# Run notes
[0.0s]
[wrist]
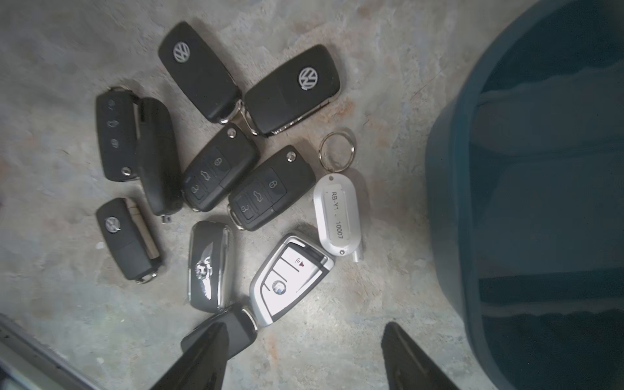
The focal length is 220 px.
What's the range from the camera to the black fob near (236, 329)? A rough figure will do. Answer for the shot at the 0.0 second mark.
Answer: 18 cm
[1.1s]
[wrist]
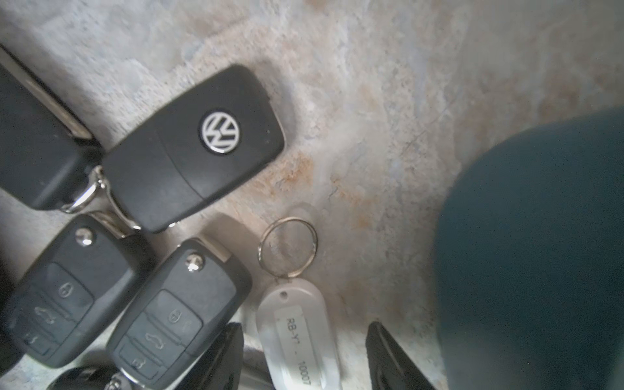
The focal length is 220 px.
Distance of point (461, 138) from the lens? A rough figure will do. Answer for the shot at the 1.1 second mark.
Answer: 9 cm
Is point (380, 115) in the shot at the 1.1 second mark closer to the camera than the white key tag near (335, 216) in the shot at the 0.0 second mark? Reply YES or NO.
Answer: YES
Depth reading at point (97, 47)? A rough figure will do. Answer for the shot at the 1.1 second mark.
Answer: 9 cm
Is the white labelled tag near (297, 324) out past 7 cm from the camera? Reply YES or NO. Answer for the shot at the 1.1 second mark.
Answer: YES
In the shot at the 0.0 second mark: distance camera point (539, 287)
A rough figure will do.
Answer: 15 cm
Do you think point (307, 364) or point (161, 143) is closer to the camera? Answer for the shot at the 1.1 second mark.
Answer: Point (161, 143)
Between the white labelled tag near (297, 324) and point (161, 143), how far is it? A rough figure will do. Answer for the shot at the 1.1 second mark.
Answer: 8 cm
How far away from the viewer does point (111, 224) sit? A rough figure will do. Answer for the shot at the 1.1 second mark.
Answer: 9 cm
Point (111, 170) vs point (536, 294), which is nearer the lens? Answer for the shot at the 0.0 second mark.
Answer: Point (536, 294)
